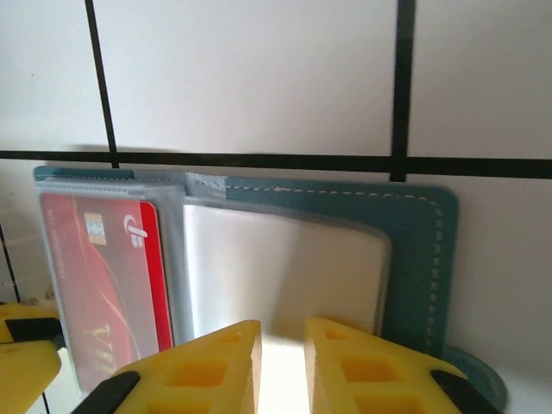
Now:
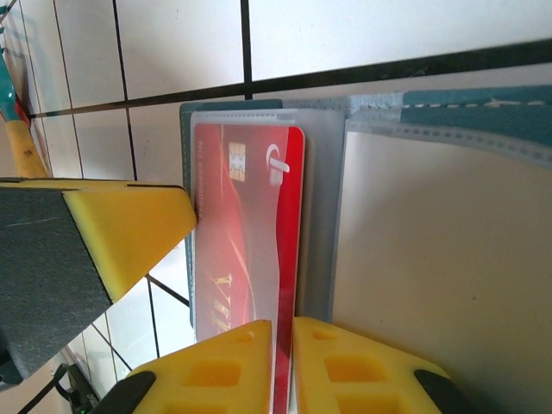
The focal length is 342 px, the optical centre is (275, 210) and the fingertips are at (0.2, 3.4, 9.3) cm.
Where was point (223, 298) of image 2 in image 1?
[104, 346]
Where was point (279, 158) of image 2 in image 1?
[136, 226]
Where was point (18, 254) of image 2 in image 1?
out of view
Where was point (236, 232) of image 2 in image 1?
[107, 287]
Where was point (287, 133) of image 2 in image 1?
[139, 206]
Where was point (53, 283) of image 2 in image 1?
out of view
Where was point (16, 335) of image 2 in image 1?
out of view
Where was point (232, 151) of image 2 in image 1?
[88, 219]
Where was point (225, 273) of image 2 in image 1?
[102, 324]
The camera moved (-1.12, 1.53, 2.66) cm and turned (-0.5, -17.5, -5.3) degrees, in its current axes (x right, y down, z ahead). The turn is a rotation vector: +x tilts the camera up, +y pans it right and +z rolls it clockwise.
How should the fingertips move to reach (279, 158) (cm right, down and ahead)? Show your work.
Match in image 1: (136, 226)
Lens distortion: small
Corrected for the turn = (136, 226) rotated by (0.5, 17.5, 5.3) degrees = (247, 215)
Parallax in y = 215 − 158 = 57 px
Pixels from centre = 215 − 210 = 5 px
Depth = (focal length × move down − pixels from centre × move ahead) ÷ parallax = (342 × 1.53 − 5 × 2.66) ÷ 57 = (523.26 − 13.3) ÷ 57 = 509.96 ÷ 57 = 8.9 cm
Right of the camera = (x − centre x) × depth ÷ focal length = (279 − 275) × 8.9 ÷ 342 = 0.1 cm
Down from the camera = (y − centre y) × depth ÷ focal length = (158 − 210) × 8.9 ÷ 342 = -1.4 cm
Offset = (right, down, depth) − fingertips = (0.1, -1.4, 8.9) − (0.2, 3.4, 9.3) = (-0.1, -4.8, -0.4) cm
Between the fingers? no
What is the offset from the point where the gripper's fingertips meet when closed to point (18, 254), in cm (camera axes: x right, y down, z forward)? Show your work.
Match in image 1: out of view, so can't triangulate
Estimated depth ≈ 9.4 cm
Right of the camera ≈ -7.2 cm
Down from the camera ≈ 1.2 cm
Offset = (right, down, depth) − fingertips = (-7.2, 1.2, 9.4) − (0.2, 3.4, 9.3) = (-7.4, -2.2, 0.1) cm
Between the fingers? no
